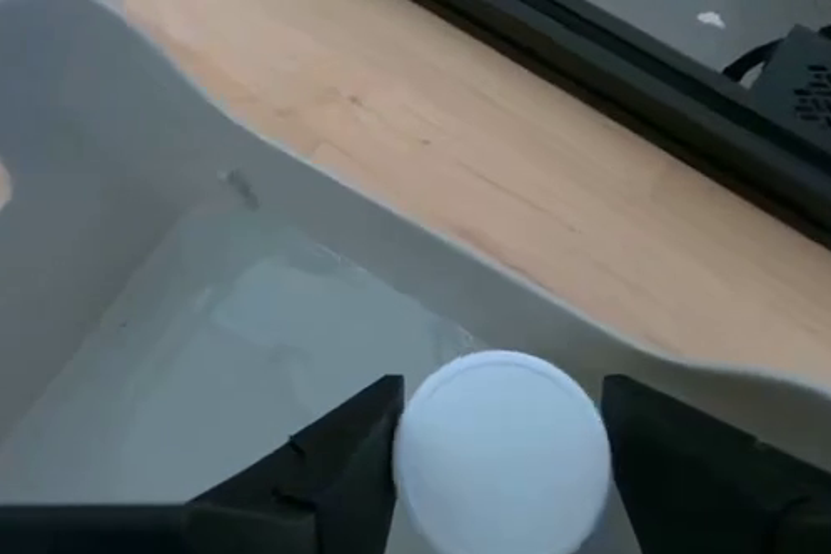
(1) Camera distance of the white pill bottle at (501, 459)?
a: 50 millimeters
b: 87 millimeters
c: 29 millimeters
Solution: b
